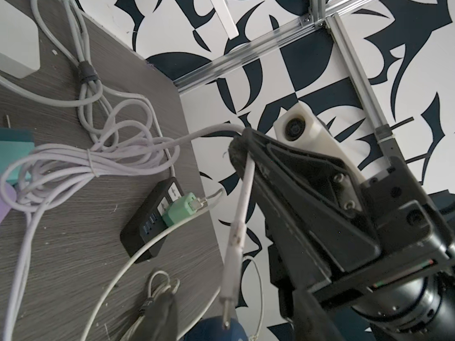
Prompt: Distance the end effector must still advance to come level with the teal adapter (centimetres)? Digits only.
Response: 15.3

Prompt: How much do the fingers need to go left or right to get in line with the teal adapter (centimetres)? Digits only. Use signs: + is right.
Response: -19.2

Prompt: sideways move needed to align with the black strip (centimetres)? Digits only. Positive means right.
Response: -10.8

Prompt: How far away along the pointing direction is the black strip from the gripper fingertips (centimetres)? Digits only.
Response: 26.8

